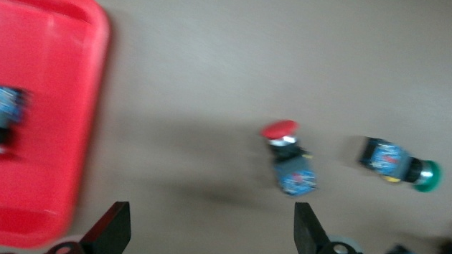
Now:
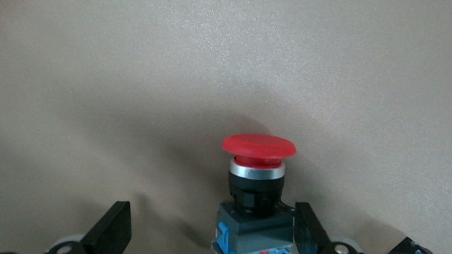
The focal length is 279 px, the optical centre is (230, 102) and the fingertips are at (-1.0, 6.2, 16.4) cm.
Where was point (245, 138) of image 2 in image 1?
[271, 126]
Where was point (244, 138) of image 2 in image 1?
[271, 127]
